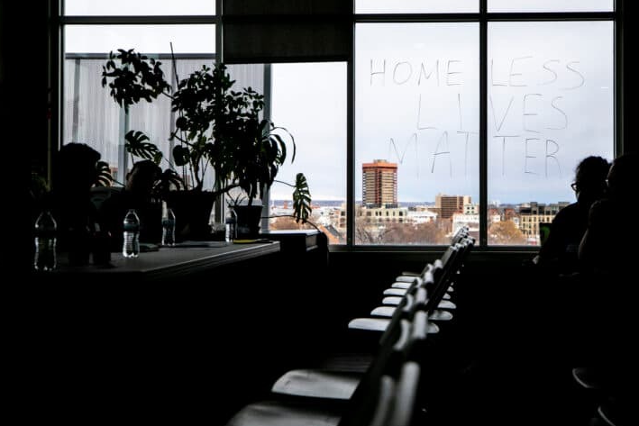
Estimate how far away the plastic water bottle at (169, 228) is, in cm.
371.3
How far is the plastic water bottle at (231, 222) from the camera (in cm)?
439.1
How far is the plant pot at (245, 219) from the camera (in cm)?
435.5
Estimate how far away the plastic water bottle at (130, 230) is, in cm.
281.1
